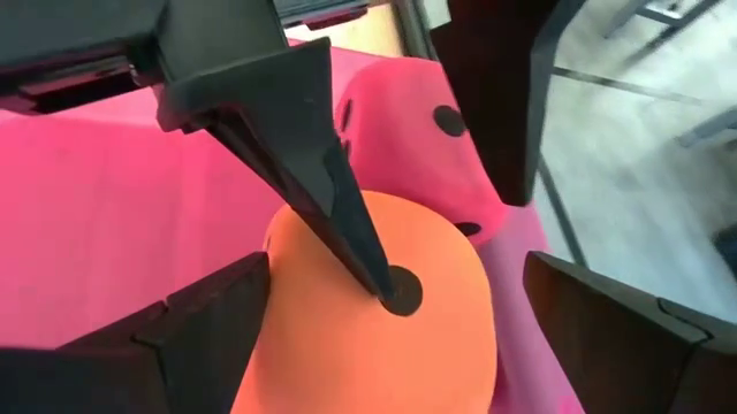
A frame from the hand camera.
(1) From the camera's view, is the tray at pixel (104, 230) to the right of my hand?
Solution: No.
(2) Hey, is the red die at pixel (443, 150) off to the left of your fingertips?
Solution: No.
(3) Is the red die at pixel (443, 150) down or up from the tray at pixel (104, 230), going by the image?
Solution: Up.
